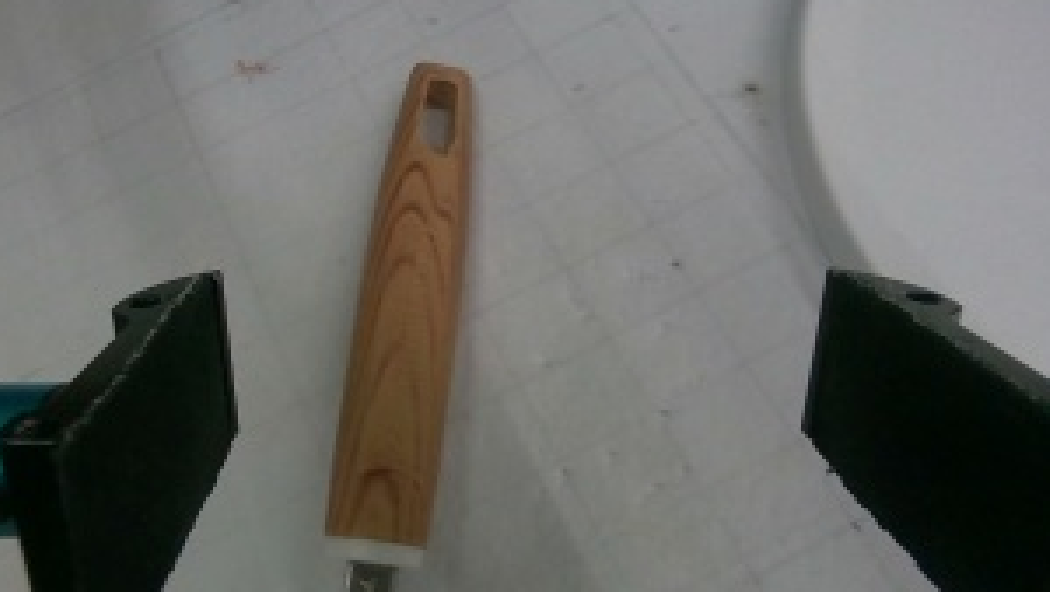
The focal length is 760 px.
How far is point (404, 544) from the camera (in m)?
0.146
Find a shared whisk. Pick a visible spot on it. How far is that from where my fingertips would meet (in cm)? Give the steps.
Where the fingertips would meet: pixel (499, 341), depth: about 11.2 cm
Shared whisk: pixel (407, 338), depth: about 16.0 cm
Forward = object depth - fingertip depth = 16.0 - 11.2 = 4.8 cm
Right of the fingertips: about -1.5 cm
Down from the fingertips: about 0.3 cm
Total distance = sqrt(forward^2 + right^2 + down^2) = sqrt(4.8^2 + (-1.5)^2 + 0.3^2) = 5.0 cm
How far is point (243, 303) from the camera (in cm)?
19.1
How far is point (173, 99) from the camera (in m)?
0.216
